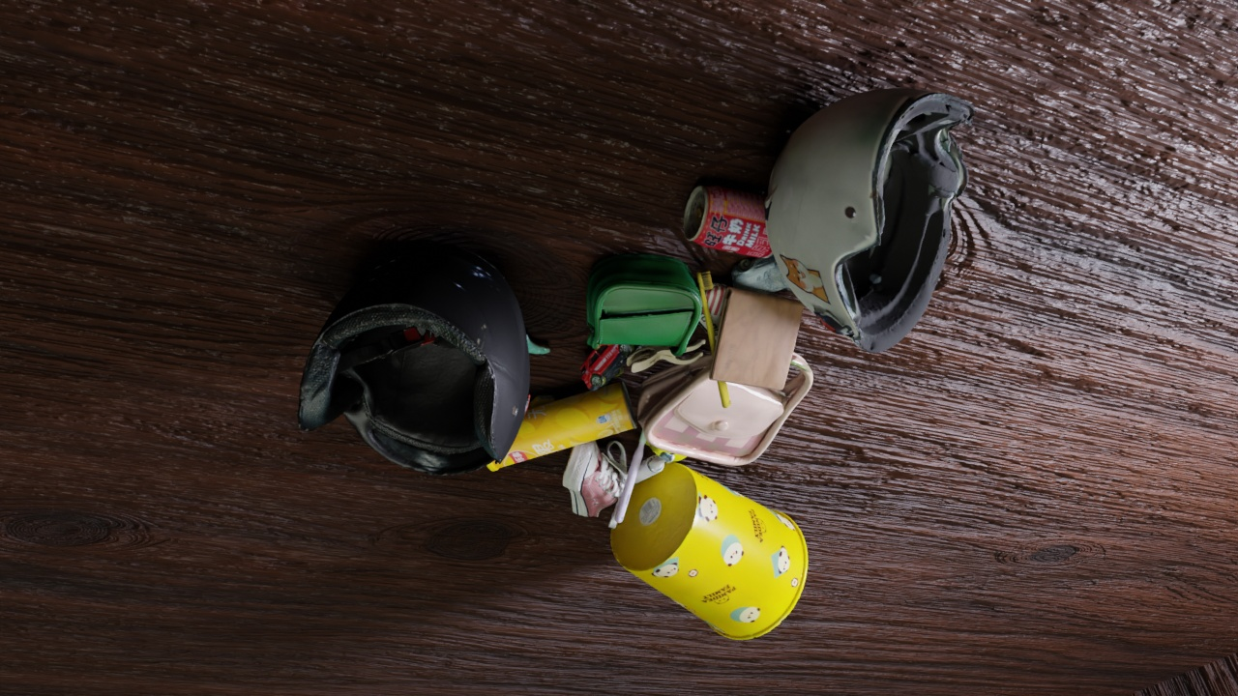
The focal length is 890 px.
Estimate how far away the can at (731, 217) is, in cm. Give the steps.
Opposite edges: (682, 221), (765, 221)
Physical size ~ 9.0 cm
Apparent size = 765 - 682 = 83 px
Depth = focal length * physical size / apparent size = 890 * 9.0 / 83 = 96.5 cm
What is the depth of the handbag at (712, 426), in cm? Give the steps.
Opposite edges: (639, 397), (811, 388)
Physical size ~ 23.0 cm
Apparent size = sqrt((811 - 639)**2 + (397 - 388)**2) = 172 px
Depth = focal length * physical size / apparent size = 890 * 23.0 / 172 = 119.0 cm
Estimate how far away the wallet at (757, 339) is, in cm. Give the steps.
Opposite edges: (767, 295), (746, 385)
Physical size ~ 11.2 cm
Apparent size = sqrt((767 - 746)**2 + (385 - 295)**2) = 92 px
Depth = focal length * physical size / apparent size = 890 * 11.2 / 92 = 108.3 cm
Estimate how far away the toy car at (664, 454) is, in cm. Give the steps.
Opposite edges: (640, 433), (685, 459)
Physical size ~ 7.8 cm
Apparent size = sqrt((685 - 640)**2 + (459 - 433)**2) = 52 px
Depth = focal length * physical size / apparent size = 890 * 7.8 / 52 = 133.5 cm
